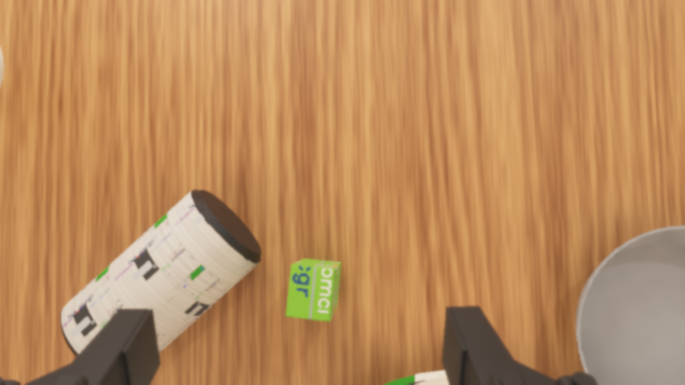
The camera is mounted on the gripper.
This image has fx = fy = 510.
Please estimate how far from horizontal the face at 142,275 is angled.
10°.
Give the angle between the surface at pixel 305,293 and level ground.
0°.
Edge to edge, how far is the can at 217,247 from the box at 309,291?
0.026 meters.
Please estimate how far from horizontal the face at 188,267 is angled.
17°.
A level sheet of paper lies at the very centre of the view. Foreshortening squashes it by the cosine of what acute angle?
5°.
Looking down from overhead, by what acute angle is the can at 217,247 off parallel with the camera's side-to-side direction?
42°.
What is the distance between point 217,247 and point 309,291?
0.062 meters.
